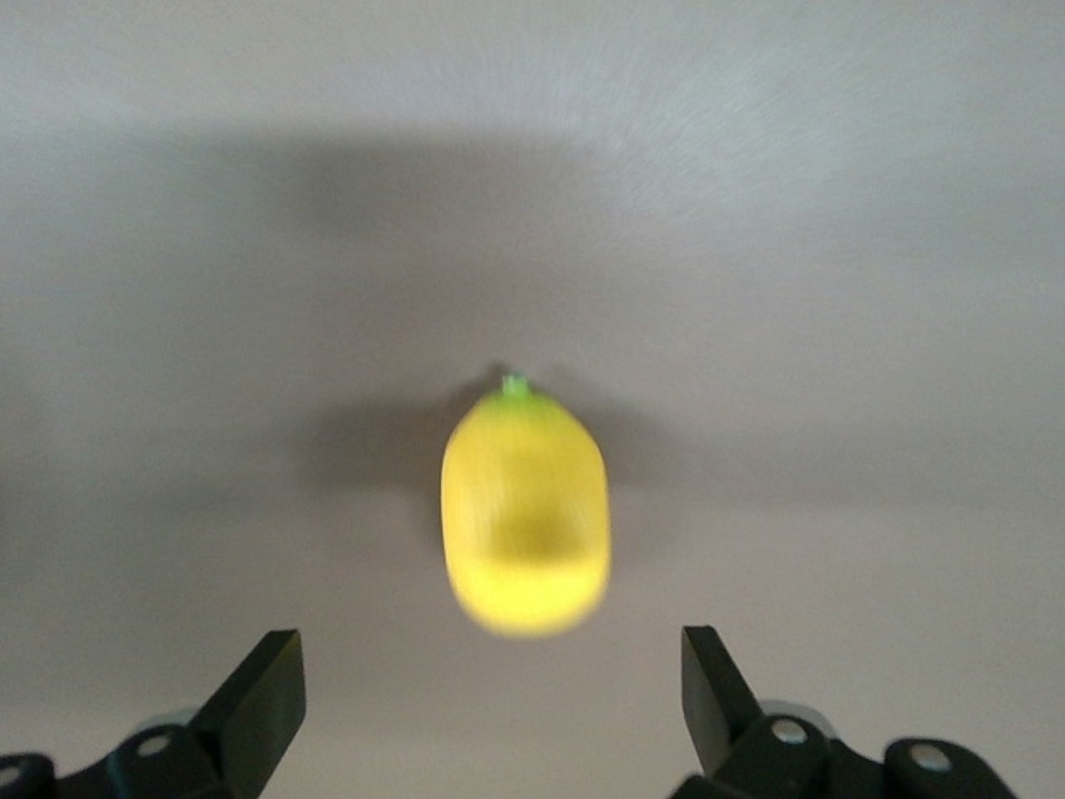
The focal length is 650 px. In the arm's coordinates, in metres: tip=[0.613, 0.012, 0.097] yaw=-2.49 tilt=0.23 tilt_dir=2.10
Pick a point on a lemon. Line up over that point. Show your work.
Lemon: at (523, 478)
Going straight down, the gripper lands at: (504, 546)
Offset right in the image: about 0.006 m
Offset up in the image: about 0.021 m
Image right, in the arm's axes = (cos(yaw), sin(yaw)) = (cos(-2.49), sin(-2.49)) = (-0.795, -0.606)
Image up, in the arm's axes = (-sin(yaw), cos(yaw)) = (0.606, -0.795)
Move = offset right * image right + offset up * image up = 0.006 * (-0.795, -0.606) + 0.021 * (0.606, -0.795) = (0.008, -0.020) m
Goal = tip + move = (0.613, 0.012) + (0.008, -0.020) = (0.621, -0.008) m
Length of the move = sqrt(0.008^2 + (-0.020)^2) = 0.022 m
Lined up before the move (within 0.02 m)? 0.022 >= 0.02, so no
